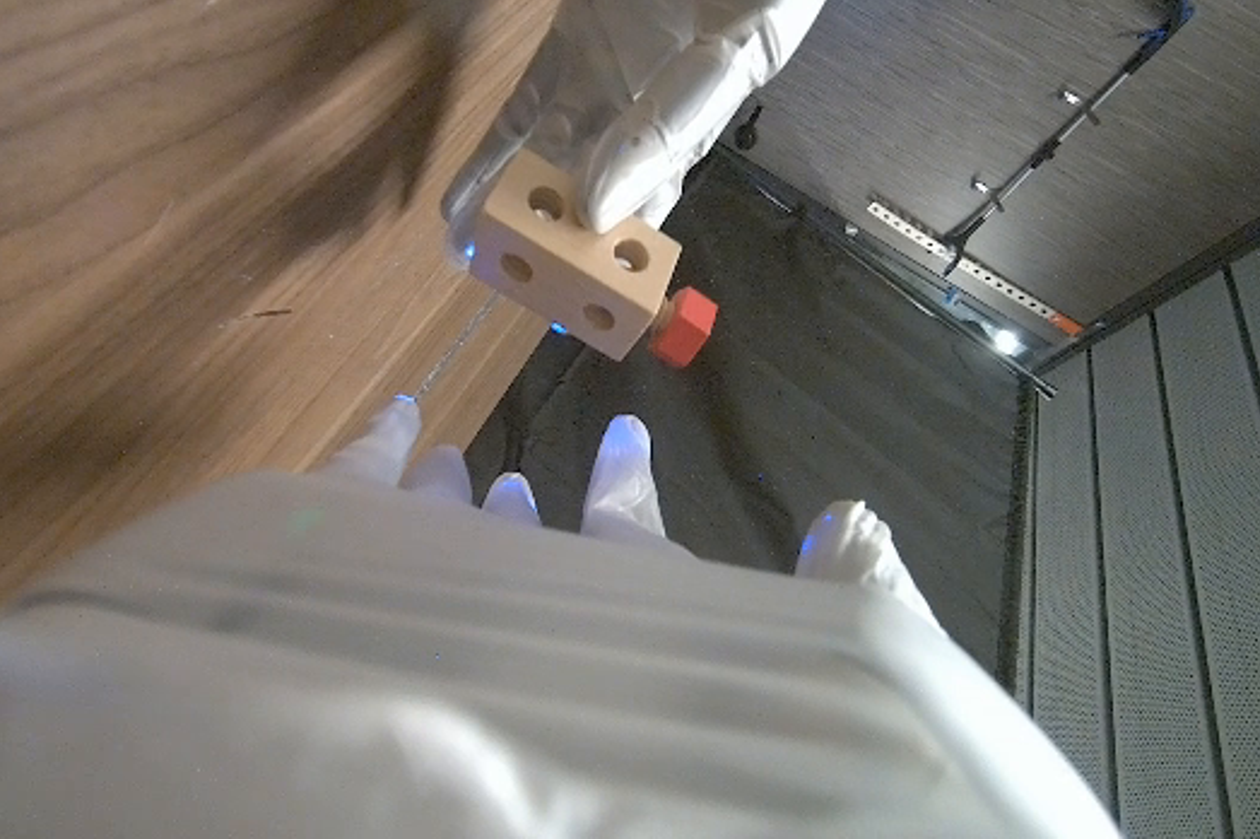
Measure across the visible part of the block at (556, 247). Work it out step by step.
Physical span ~ 6.0 cm
Opposite edges: (485, 203), (654, 309)
Span in the image = sqrt((654 - 485)**2 + (309 - 203)**2) = 199 px
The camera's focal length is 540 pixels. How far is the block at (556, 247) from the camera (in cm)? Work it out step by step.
Depth = focal length * physical span / span in the image = 540 * 6.0 / 199 = 16.3 cm
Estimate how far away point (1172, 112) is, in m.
1.471
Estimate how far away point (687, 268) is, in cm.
94.5
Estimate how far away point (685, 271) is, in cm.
94.1
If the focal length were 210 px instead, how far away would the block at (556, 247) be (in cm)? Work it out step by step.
Depth = focal length * physical span / span in the image = 210 * 6.0 / 199 = 6.3 cm
